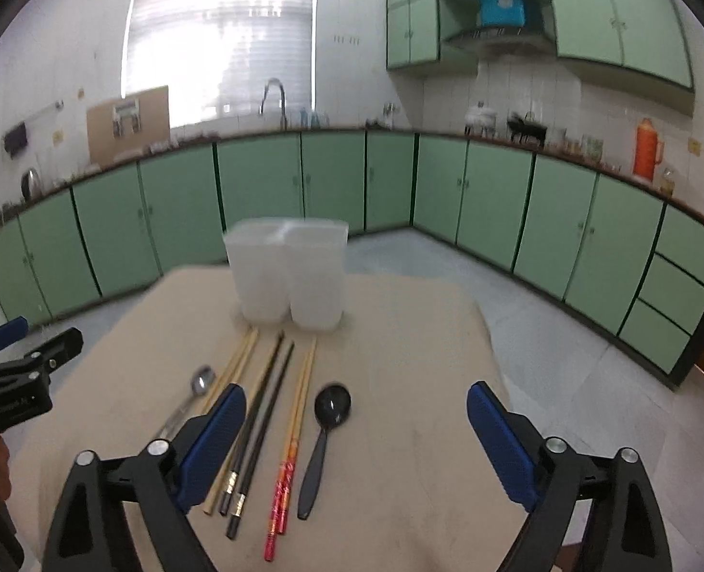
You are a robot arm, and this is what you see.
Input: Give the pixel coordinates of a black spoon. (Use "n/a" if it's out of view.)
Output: [325, 431]
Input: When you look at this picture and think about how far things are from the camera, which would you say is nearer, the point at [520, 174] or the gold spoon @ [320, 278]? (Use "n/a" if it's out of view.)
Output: n/a
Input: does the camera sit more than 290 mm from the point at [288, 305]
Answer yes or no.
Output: Yes
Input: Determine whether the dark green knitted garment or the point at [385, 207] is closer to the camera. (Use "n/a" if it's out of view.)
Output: n/a
